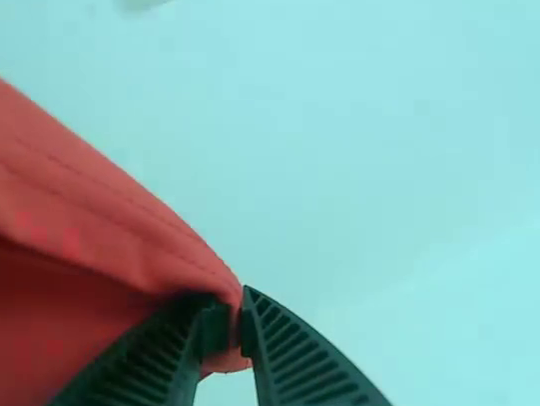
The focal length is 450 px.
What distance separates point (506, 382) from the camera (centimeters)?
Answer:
Close to 62.2 cm.
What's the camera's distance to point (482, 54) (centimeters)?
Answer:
Roughly 49.6 cm.
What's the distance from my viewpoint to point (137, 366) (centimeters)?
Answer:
Depth: 9.2 cm.
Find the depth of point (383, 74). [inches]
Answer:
Point (383, 74) sits about 19.3 in away.
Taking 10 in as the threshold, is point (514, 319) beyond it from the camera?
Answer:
Yes.
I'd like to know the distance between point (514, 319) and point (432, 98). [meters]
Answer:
They're about 0.319 m apart.
